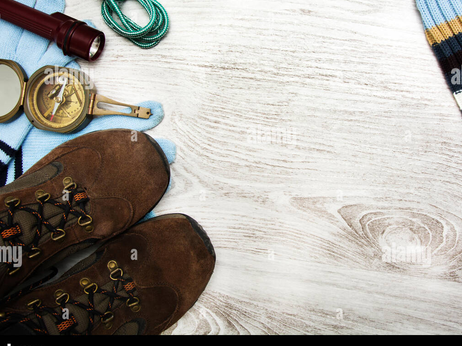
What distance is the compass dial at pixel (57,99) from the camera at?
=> The camera is separated from the compass dial at pixel (57,99) by 16.8 in.
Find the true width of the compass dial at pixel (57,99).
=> From the image, the width of the compass dial at pixel (57,99) is estimated at 2.5 in.
